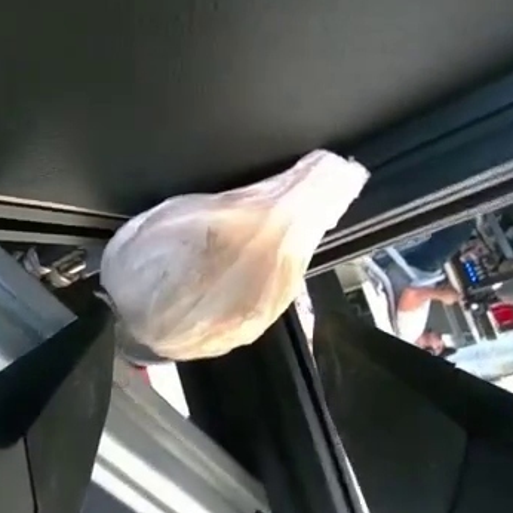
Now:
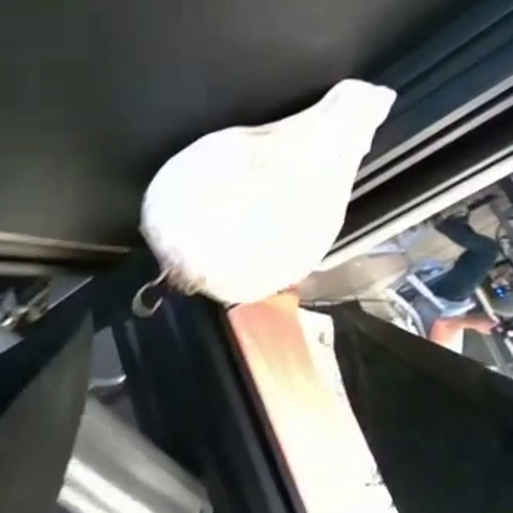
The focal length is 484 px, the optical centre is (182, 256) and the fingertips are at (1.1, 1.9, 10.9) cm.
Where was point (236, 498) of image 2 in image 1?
[298, 500]
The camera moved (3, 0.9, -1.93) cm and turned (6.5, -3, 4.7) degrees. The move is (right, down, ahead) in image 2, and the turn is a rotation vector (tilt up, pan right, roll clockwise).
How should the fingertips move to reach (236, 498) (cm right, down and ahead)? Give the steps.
In image 1: (298, 500)
Lens distortion: small
Without the rotation = (298, 500) rotated by (-6.5, 3, -4.7) degrees = (358, 565)
Shift in x = 358 - 236 = 122 px
Pixels from centre = 358 - 182 = 176 px
Depth = (focal length · move right - pixels from centre · move ahead) / shift = (484 · 3 - 176 · (-1.93)) / 122 = (1452 - (-339.68)) / 122 = 1791.68 / 122 = 14.7 cm
Right of the camera = (x - centre x) · depth / focal length = (236 - 182) · 14.7 / 484 = 1.6 cm
Down from the camera = (y - centre y) · depth / focal length = (498 - 256) · 14.7 / 484 = 7.3 cm
Offset = (right, down, depth) - fingertips = (1.6, 7.3, 14.7) - (1.1, 1.9, 10.9) = (0.5, 5.4, 3.8) cm
Between the fingers? no
